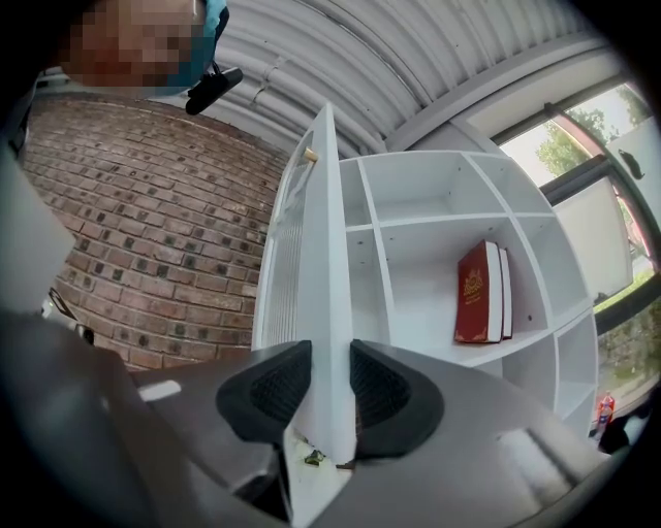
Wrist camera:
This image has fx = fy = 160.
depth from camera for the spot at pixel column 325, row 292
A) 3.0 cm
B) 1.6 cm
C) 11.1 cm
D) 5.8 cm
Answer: C
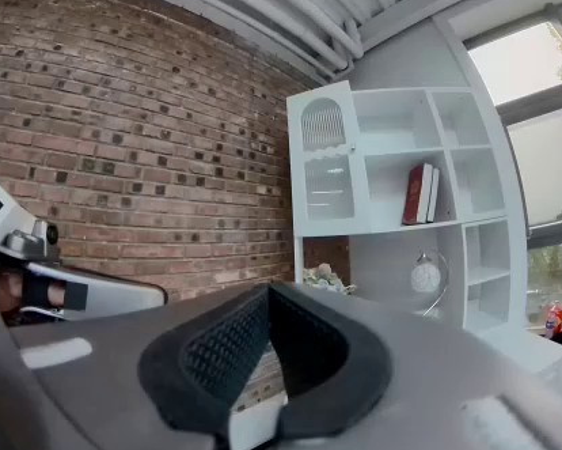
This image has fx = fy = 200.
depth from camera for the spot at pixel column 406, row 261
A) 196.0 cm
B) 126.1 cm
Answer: B
